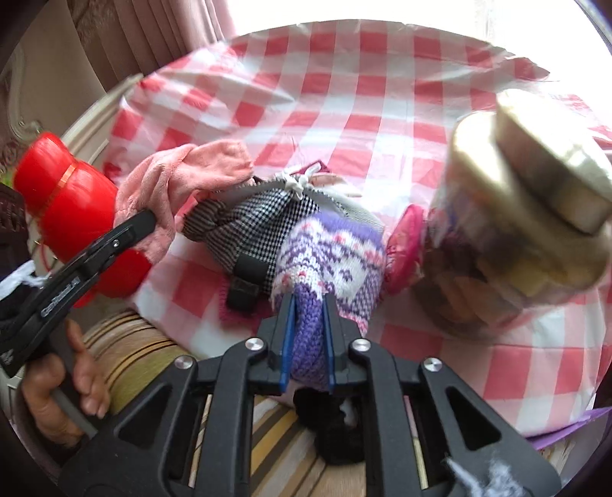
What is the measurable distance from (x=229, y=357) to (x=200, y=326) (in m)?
0.168

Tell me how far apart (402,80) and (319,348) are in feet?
1.511

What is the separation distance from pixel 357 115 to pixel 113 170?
0.459 metres

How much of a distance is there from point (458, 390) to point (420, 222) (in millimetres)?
119

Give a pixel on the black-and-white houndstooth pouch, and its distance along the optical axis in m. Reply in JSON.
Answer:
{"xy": [253, 226], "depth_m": 0.193}

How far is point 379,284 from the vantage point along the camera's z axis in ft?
0.492

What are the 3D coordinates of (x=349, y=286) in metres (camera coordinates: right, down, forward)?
(0.023, 0.028, 0.132)

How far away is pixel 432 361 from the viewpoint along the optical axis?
0.065 m

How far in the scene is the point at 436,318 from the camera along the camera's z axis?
0.169m

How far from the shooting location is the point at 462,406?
0.046m

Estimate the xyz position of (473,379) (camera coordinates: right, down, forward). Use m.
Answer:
(0.140, 0.121, 0.136)

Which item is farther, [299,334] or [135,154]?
[135,154]

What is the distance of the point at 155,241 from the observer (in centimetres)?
14.4

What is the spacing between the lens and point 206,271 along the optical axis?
0.780 feet

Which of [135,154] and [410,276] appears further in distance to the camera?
[135,154]

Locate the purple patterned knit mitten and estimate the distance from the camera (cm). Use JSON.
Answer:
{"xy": [333, 264], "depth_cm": 13.3}

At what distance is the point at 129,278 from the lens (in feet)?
0.741

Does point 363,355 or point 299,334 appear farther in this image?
point 299,334

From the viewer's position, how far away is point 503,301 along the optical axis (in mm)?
107

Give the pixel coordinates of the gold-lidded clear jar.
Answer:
[513, 214]
